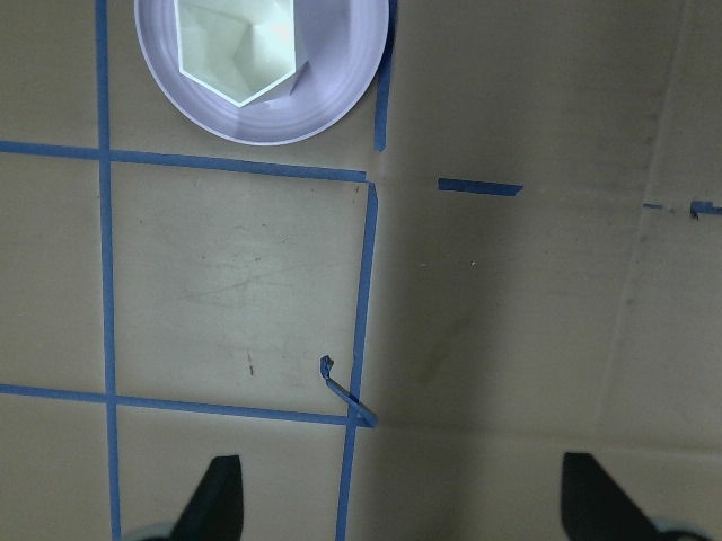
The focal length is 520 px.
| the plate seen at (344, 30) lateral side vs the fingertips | Left |
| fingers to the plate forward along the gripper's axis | 29.1 cm |
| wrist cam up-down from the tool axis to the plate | Up 22.6 cm |
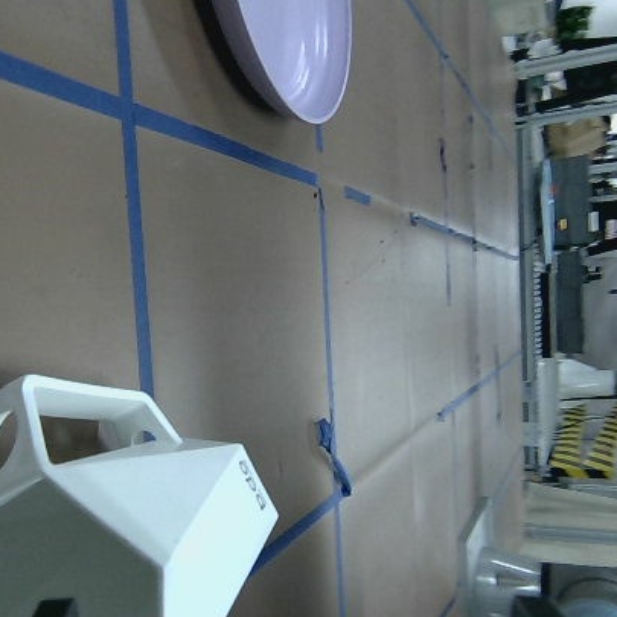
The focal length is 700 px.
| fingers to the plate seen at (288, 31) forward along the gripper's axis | 32.6 cm |
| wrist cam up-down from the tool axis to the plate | Up 23.5 cm |
